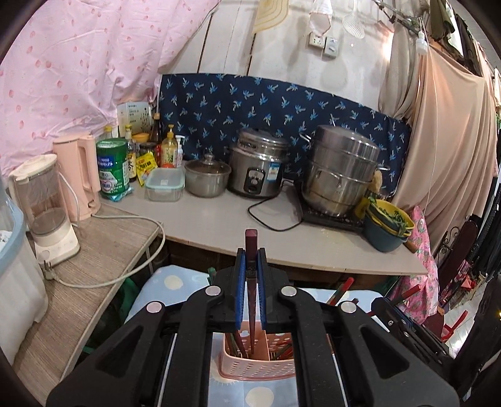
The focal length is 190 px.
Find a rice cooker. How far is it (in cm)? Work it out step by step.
Location: (258, 165)
Opposite edges: (229, 156), (282, 172)
Apparent span = √((282 - 229)² + (172 - 156)²) = 55 px
True span ≈ 22.2 cm
Depth = focal length · true span / apparent span = 190 · 22.2 / 55 = 76.7 cm
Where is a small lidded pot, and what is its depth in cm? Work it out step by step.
Location: (206, 176)
Opposite edges: (185, 169), (227, 182)
Apparent span = √((227 - 185)² + (182 - 169)²) = 44 px
True span ≈ 17.1 cm
Depth = focal length · true span / apparent span = 190 · 17.1 / 44 = 73.8 cm
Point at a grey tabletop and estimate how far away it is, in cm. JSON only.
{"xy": [219, 219], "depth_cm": 63.4}
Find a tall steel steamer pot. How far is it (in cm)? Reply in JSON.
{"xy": [341, 169], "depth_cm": 61.0}
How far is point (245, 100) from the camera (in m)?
0.863
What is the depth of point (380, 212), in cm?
59.8
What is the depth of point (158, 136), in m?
0.821
